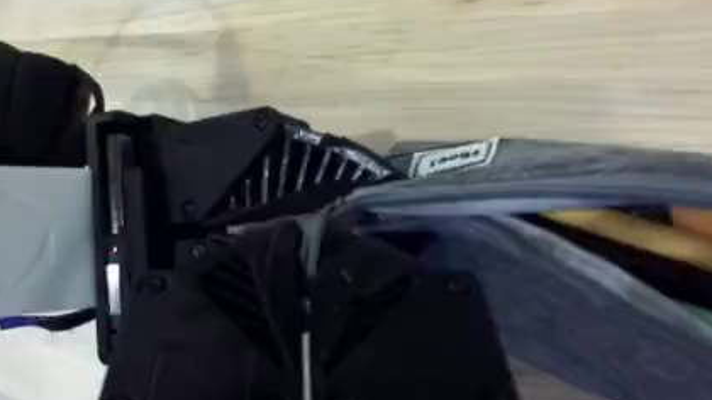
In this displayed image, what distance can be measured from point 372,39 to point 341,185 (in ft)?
0.399

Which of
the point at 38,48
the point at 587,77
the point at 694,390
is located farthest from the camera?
the point at 38,48

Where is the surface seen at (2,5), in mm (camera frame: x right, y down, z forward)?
(-301, -166, 502)

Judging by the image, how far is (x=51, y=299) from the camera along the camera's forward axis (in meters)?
0.228

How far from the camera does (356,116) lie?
0.331m

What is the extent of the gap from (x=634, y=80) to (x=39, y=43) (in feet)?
1.394

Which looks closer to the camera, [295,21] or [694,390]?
[694,390]

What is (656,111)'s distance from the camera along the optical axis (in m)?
0.266

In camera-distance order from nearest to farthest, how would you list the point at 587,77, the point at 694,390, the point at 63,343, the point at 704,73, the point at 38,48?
1. the point at 694,390
2. the point at 704,73
3. the point at 587,77
4. the point at 63,343
5. the point at 38,48

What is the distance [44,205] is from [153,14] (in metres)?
0.229

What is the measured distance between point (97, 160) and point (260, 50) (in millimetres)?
157

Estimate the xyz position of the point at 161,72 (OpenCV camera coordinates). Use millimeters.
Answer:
(-130, -86, 403)

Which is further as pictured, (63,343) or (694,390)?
(63,343)

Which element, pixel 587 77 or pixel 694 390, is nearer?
pixel 694 390

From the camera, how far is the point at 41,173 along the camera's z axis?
228 mm

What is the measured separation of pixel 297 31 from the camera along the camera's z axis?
0.355 meters

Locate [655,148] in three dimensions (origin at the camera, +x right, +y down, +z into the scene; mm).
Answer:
(121, -21, 265)

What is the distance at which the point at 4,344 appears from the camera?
1.496ft

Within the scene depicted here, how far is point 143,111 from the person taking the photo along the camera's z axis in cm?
40.9

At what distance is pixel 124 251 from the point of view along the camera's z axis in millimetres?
230

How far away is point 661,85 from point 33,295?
0.263 meters

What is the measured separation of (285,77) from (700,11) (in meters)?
0.202

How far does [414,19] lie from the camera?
0.321 m
